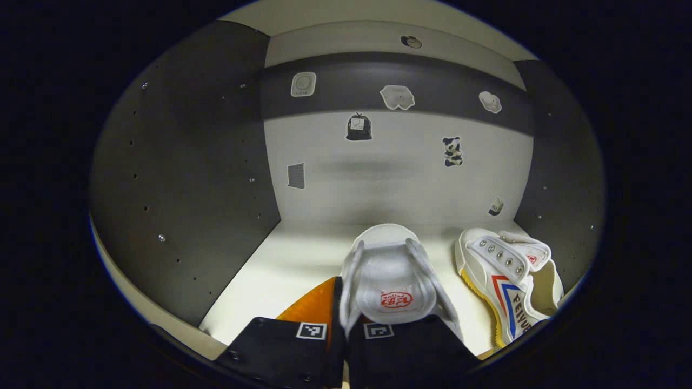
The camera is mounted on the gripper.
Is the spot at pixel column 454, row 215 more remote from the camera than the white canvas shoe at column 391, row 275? Yes.
